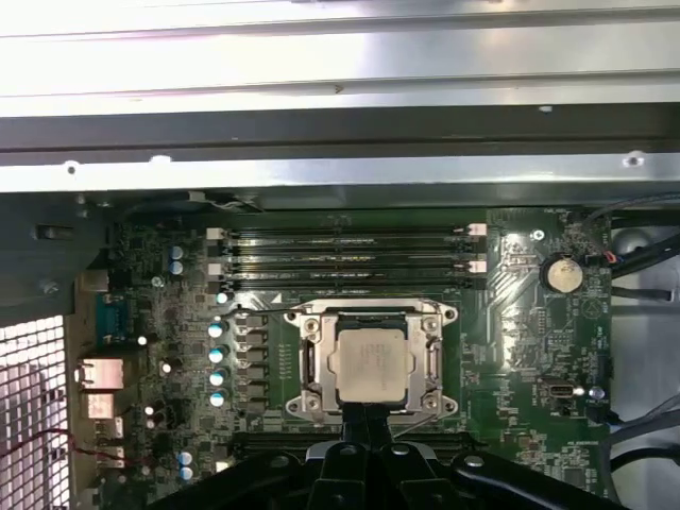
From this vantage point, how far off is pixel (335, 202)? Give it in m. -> 0.234 m
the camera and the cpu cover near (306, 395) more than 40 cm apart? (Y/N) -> N
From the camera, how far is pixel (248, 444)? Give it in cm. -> 25.2 cm
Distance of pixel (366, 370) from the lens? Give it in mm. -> 245 mm
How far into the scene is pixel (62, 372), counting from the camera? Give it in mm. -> 219 mm
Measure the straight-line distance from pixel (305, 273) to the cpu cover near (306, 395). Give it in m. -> 0.073 m
